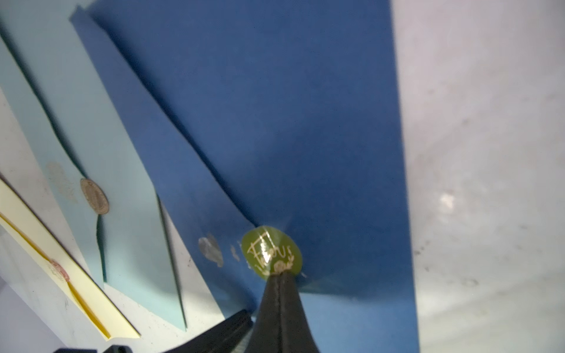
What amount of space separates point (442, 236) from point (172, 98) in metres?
0.108

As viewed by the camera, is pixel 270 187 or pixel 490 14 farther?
pixel 270 187

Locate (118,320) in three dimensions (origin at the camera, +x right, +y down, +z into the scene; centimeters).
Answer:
(-18.2, 15.7, 22.5)

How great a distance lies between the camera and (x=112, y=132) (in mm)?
102

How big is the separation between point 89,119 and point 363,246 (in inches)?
5.71

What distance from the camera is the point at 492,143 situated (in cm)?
5.1

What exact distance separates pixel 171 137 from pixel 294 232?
0.066 m

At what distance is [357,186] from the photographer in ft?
0.218

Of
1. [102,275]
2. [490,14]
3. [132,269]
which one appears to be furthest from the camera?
[102,275]

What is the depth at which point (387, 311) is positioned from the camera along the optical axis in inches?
3.22

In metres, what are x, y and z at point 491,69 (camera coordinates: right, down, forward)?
(0.050, -0.022, 0.046)

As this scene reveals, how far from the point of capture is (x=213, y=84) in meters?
0.071

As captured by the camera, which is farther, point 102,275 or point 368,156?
point 102,275

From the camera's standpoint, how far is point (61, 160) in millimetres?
131

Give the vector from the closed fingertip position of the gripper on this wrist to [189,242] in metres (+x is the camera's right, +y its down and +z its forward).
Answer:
(-0.052, -0.013, 0.020)

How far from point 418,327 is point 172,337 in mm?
208

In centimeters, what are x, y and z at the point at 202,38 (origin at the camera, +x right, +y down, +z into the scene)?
(-2.6, -4.2, 6.6)

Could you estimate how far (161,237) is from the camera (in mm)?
124

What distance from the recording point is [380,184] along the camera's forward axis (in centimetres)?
6.4

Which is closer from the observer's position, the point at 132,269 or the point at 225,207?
the point at 225,207

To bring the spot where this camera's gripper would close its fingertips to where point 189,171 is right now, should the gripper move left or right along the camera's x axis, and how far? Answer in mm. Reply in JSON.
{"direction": "left", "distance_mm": 42}

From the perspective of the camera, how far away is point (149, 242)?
0.432ft

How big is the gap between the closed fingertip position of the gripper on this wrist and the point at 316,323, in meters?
0.029

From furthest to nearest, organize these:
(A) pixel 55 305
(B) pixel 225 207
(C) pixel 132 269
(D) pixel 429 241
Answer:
(A) pixel 55 305 > (C) pixel 132 269 > (B) pixel 225 207 > (D) pixel 429 241

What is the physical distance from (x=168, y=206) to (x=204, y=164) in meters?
0.041

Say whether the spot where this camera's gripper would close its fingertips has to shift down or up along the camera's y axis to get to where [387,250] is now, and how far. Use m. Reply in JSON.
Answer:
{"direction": "up", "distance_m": 0.024}

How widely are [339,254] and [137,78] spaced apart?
0.349 feet
